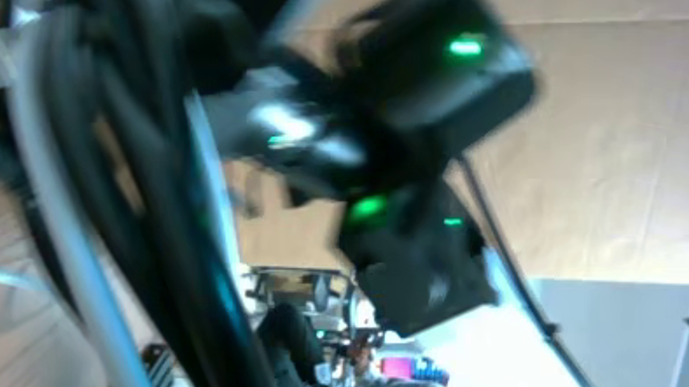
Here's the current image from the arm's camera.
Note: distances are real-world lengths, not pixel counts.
[INFO] Euclidean the spot at pixel (439, 67)–the spot at pixel (291, 69): 6.2 cm
[INFO] Euclidean the spot at pixel (312, 235)–the spot at pixel (266, 211): 9.0 cm
[INFO] Euclidean the spot at pixel (336, 344)–the spot at pixel (446, 41): 245.4 cm
[INFO] the spot at pixel (439, 67) depth from viewpoint: 24.4 cm
[INFO] measured depth of the spot at pixel (336, 344): 257.7 cm
[INFO] the spot at pixel (291, 69) or the spot at pixel (312, 235) farther away: the spot at pixel (312, 235)
